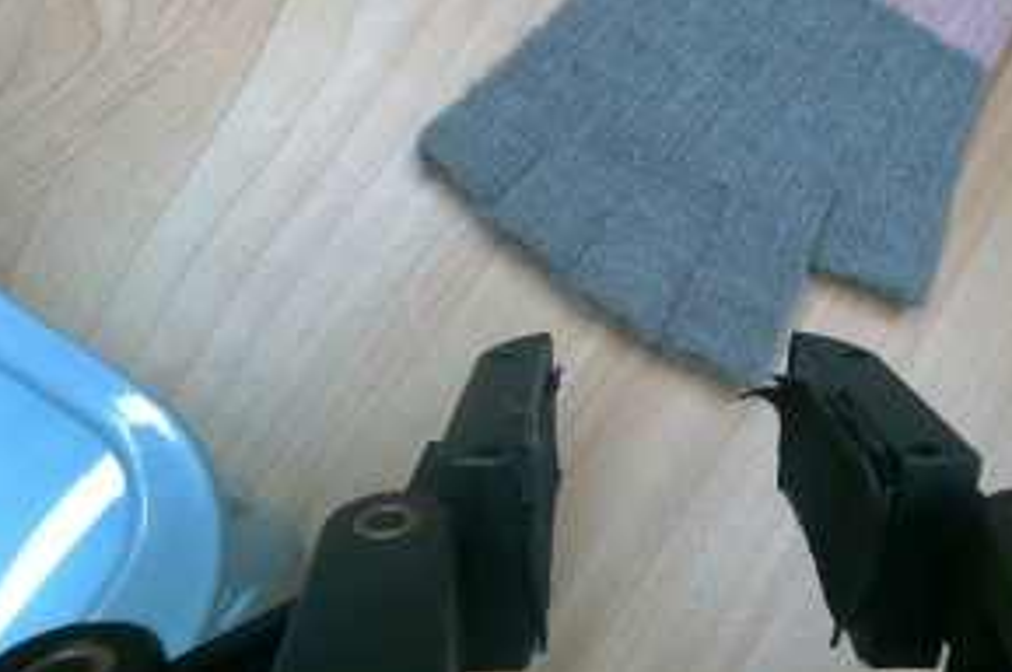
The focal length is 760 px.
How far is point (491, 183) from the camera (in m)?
0.17
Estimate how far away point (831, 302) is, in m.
0.18
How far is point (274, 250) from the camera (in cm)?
15.9
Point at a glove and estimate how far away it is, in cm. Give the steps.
Pixel: (705, 141)
Edge pixels: (467, 189), (950, 189)
Size in the image = 950 − 467 = 483 px
Real size ≈ 11.8 cm
Distance = focal length × real size / size in the image = 760 × 11.8 / 483 = 18.6 cm
